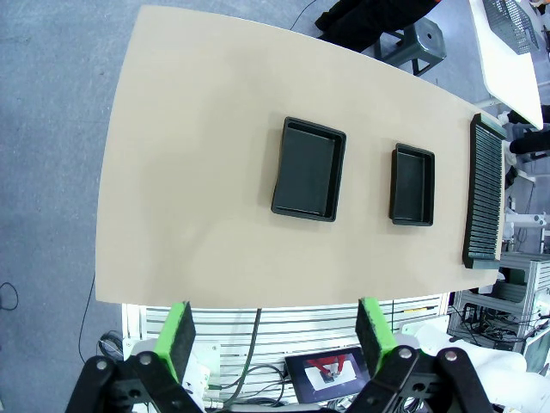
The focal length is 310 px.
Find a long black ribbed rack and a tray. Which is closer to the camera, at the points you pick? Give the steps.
Long black ribbed rack: at (487, 135), depth ≈ 82.2 cm
Tray: at (312, 148), depth ≈ 63.0 cm
Depths: 63.0 < 82.2
Closer to the camera: tray
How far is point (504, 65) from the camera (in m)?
0.947
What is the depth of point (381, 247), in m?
0.699
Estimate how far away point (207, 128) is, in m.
0.557
